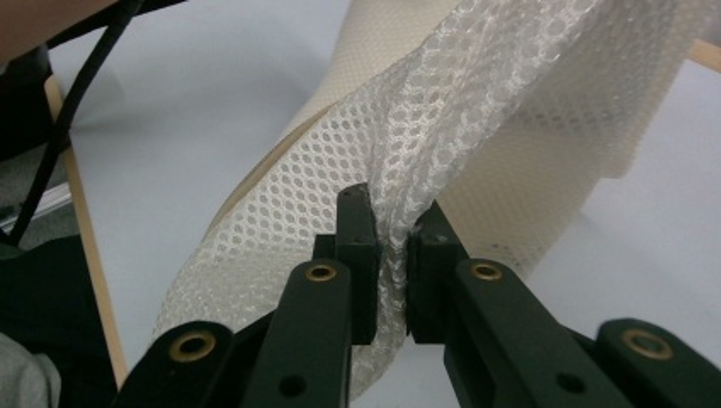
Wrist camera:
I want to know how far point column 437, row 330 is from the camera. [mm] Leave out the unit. 81
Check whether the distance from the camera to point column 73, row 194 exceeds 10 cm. Yep
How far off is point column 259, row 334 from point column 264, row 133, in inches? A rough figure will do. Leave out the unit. 11
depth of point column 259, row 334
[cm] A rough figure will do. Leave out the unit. 7
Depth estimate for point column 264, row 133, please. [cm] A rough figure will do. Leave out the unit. 32
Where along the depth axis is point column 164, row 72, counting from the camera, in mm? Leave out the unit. 402
